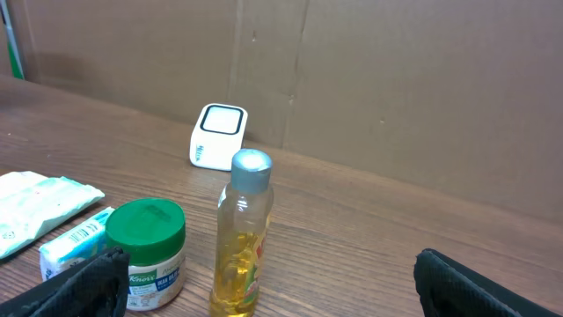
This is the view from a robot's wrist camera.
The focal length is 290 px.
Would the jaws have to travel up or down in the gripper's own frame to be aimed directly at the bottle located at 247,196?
down
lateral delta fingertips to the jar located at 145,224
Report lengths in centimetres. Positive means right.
-11.7
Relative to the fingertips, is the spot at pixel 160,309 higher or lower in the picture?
lower
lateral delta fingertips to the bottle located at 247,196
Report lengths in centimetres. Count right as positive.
-2.4
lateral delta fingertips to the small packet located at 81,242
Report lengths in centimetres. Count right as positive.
-18.2
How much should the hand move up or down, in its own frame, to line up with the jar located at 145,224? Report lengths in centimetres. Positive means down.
8.5
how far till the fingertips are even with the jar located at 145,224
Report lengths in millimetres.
128
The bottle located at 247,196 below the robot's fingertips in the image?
no
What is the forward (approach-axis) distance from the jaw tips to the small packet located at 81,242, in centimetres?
13.0
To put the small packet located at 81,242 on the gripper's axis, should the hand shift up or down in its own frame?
down
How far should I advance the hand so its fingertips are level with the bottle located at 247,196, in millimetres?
113
